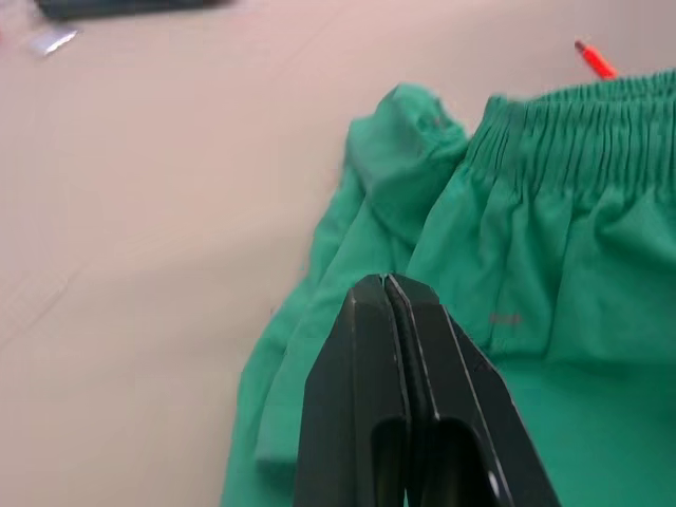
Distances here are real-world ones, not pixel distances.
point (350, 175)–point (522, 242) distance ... 0.118 metres.
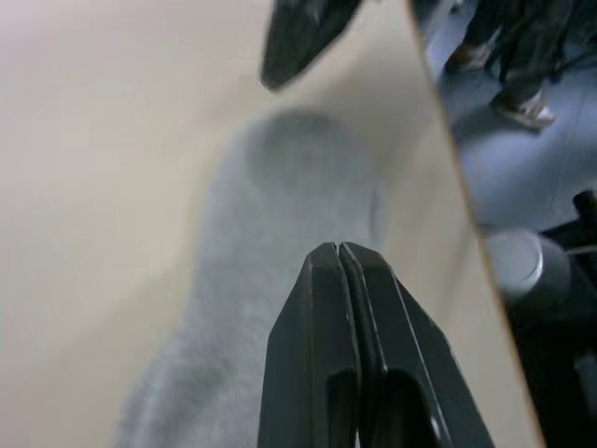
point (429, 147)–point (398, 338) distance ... 0.200 metres.
